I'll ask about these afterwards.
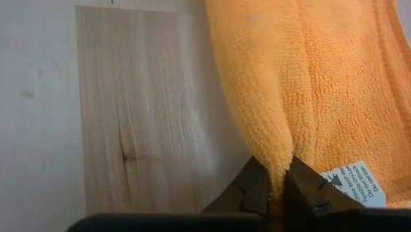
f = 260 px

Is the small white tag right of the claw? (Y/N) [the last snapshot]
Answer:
Y
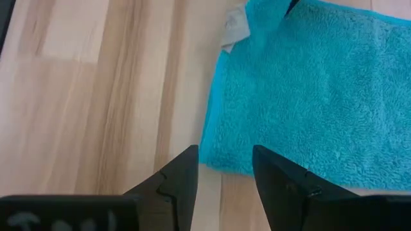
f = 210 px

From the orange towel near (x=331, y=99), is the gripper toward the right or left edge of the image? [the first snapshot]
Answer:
left
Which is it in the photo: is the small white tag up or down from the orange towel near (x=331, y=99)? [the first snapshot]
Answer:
down
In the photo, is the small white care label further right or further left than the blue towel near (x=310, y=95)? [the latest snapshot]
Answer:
left
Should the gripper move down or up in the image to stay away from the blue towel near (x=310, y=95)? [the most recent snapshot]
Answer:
down
